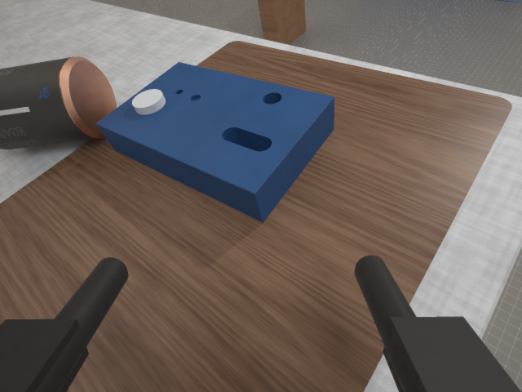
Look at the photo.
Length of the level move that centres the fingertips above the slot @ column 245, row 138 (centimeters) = 11.7
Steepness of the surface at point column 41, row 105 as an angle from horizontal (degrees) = 61
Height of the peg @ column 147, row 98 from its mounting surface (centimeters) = 0.7
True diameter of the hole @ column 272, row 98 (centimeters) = 1.6
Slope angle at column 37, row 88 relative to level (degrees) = 38
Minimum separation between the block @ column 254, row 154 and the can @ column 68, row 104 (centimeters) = 1.0
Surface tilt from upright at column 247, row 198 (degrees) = 0
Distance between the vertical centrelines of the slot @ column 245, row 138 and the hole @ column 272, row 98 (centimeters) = 5.0
